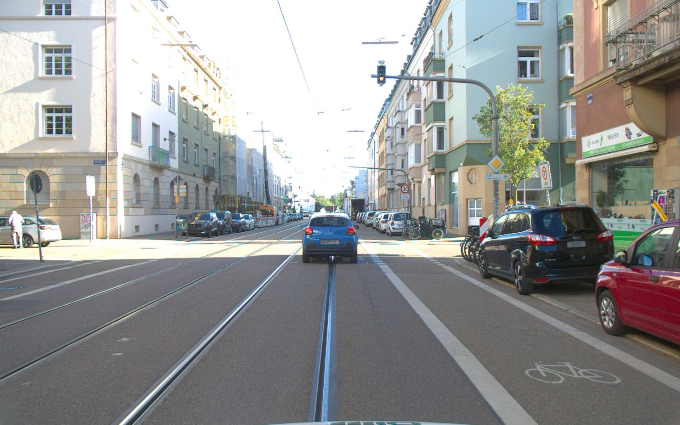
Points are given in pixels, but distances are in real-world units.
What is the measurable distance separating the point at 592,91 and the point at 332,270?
920 cm

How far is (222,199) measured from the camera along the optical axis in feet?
200

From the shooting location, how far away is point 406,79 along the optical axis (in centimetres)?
1825

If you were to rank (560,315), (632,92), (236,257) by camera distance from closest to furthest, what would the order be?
1. (560,315)
2. (632,92)
3. (236,257)

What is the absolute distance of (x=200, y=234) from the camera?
125 feet

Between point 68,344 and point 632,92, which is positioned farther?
point 632,92

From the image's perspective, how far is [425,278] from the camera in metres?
13.7

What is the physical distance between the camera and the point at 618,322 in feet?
24.7

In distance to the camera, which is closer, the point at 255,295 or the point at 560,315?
the point at 560,315

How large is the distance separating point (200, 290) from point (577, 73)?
43.8 ft

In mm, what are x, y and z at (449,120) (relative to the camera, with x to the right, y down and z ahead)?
(6923, -5637, 38143)

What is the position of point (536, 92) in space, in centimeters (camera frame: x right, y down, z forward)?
(1105, -640, 3309)

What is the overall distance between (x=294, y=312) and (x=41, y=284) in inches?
294

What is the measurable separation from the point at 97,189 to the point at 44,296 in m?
23.2

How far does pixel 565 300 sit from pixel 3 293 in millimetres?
11193

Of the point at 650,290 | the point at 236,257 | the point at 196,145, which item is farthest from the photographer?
the point at 196,145

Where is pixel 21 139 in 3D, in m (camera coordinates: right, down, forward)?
(-18.45, -3.79, 32.57)

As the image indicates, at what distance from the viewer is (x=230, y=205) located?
201 feet

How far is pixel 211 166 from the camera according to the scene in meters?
57.2

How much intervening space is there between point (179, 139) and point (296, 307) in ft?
128

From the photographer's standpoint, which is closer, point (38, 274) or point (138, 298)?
point (138, 298)

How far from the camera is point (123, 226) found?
33301 millimetres

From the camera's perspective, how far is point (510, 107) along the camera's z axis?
29.7 metres
